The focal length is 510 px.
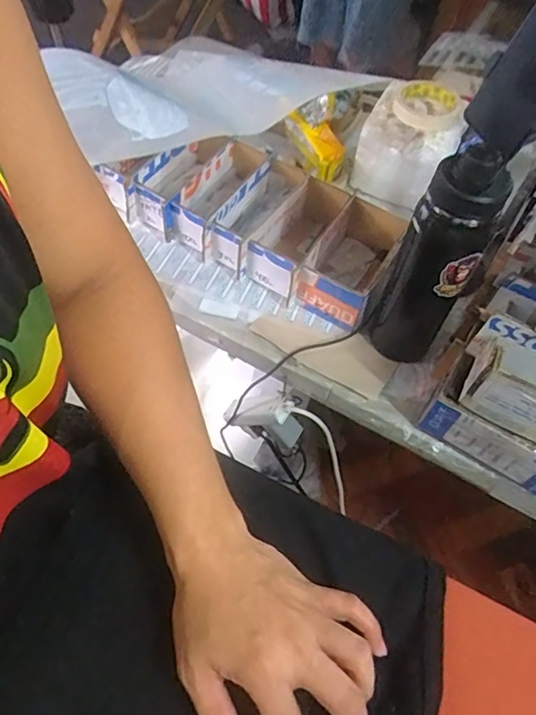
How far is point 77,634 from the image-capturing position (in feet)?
1.136

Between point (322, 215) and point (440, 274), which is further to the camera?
point (322, 215)

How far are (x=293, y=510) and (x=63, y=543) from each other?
172 mm

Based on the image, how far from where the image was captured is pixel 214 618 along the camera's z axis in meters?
0.315

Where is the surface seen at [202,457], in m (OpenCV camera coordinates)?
(-0.045, 0.068, 0.351)

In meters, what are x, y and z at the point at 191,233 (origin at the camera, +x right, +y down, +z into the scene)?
(-0.106, -0.171, 0.712)

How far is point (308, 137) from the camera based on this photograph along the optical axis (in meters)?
0.786

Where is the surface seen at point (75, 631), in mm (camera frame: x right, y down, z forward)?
(-130, 185, 347)

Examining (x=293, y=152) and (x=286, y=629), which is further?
(x=293, y=152)

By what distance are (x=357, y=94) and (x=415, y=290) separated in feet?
1.721

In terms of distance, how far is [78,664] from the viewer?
0.339 m

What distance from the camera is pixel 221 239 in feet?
2.209

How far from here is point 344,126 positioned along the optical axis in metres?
0.870

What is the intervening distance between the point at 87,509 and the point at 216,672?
0.468 ft

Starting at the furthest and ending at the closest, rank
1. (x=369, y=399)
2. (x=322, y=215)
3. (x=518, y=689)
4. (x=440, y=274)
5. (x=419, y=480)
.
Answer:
(x=419, y=480)
(x=322, y=215)
(x=369, y=399)
(x=440, y=274)
(x=518, y=689)

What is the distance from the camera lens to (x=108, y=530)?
373 millimetres

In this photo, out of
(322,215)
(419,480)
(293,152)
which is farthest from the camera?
(419,480)

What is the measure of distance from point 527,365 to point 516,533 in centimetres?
98.0

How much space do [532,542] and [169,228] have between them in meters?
1.182

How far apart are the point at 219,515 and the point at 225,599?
5.2 centimetres

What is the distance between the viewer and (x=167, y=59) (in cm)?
100.1

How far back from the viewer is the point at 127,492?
0.385 meters

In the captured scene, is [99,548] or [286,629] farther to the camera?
[99,548]
